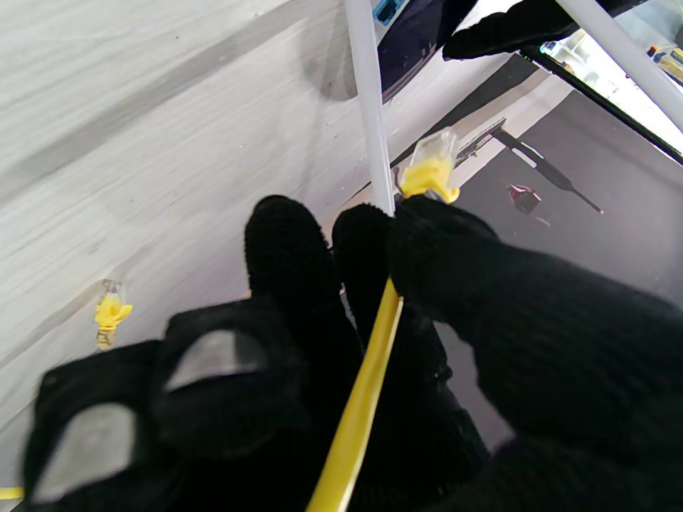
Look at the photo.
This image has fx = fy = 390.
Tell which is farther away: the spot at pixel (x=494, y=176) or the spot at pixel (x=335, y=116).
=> The spot at pixel (x=494, y=176)
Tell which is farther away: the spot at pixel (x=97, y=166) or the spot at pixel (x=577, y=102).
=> The spot at pixel (x=577, y=102)
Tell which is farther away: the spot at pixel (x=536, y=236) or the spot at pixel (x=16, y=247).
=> The spot at pixel (x=536, y=236)
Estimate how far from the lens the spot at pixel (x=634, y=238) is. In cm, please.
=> Around 69.0 cm
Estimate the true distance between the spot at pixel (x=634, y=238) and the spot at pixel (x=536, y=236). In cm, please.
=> Around 21.4 cm
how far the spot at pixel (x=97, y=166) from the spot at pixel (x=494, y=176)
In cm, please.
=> Around 66.0 cm
